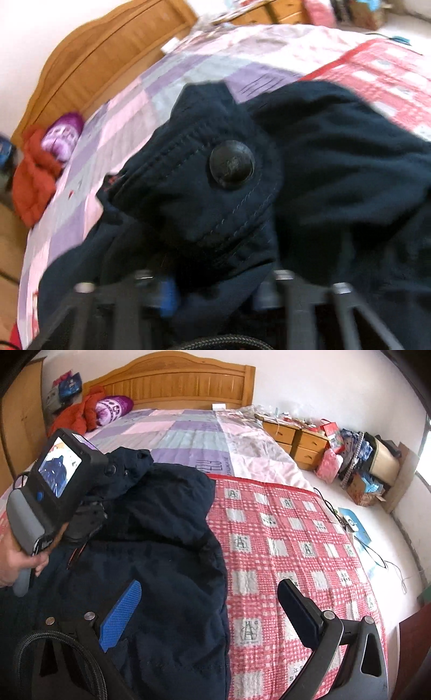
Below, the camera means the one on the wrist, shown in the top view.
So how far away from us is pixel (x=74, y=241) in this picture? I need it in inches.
13
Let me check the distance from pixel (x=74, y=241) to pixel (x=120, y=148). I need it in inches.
11
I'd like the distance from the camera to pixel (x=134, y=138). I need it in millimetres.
424
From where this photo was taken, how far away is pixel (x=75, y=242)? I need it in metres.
0.33
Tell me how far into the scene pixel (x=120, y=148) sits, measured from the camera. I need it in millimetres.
443
